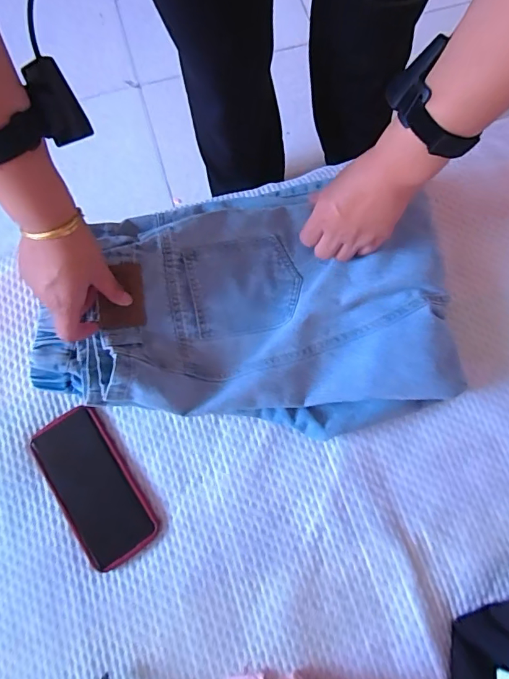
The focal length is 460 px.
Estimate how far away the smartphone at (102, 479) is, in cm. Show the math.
Edge pixels: (56, 417), (133, 557)
Actual size across the view ≈ 17.8 cm
Size in the image = √((133 − 56)² + (557 − 417)²) = 160 px
Distance from the camera = focal length × actual size / size in the image = 460 × 17.8 / 160 = 51.2 cm
